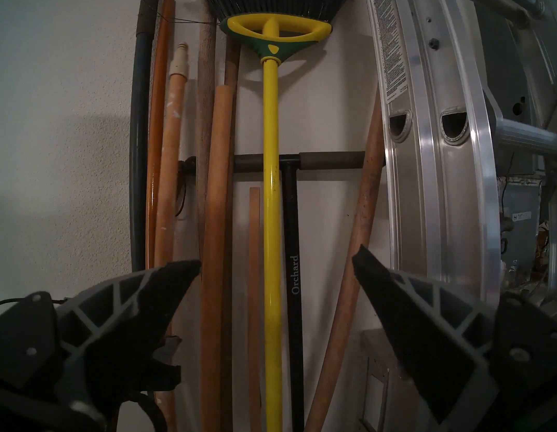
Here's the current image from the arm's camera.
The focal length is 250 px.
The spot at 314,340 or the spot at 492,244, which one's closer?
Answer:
Between the spot at 314,340 and the spot at 492,244, the nearer to the camera turns out to be the spot at 492,244.
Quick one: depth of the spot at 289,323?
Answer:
The range from the camera to the spot at 289,323 is 0.506 metres.
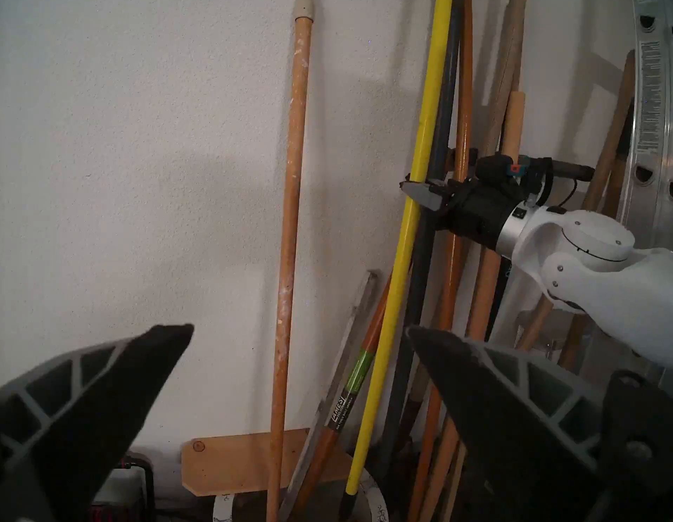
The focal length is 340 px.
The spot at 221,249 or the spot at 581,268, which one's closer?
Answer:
Between the spot at 221,249 and the spot at 581,268, the nearer to the camera turns out to be the spot at 581,268.
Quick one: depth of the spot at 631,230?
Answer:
The range from the camera to the spot at 631,230 is 0.606 metres.
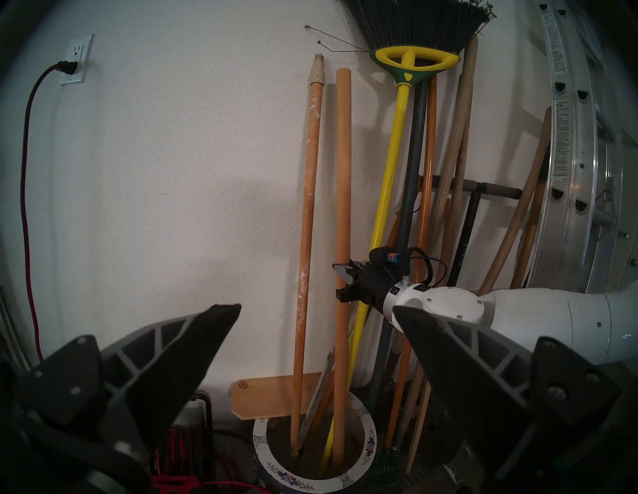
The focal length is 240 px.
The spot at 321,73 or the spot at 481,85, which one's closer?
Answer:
Between the spot at 321,73 and the spot at 481,85, the nearer to the camera turns out to be the spot at 321,73.
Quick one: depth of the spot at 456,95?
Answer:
The range from the camera to the spot at 456,95 is 0.558 metres.
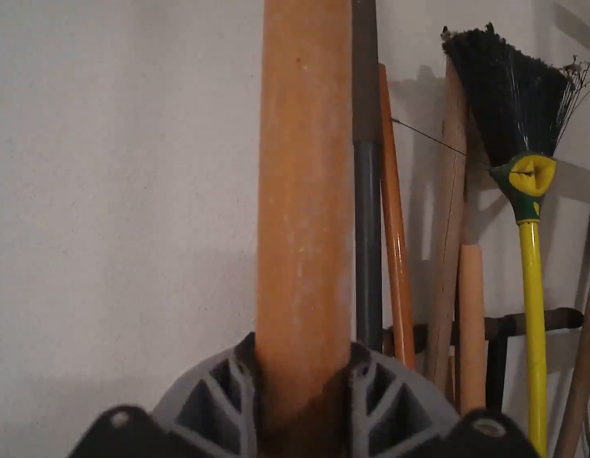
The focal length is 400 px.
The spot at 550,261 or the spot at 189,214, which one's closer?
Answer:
Between the spot at 550,261 and the spot at 189,214, the nearer to the camera turns out to be the spot at 189,214.
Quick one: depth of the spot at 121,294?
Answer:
The range from the camera to the spot at 121,294 is 0.390 metres.
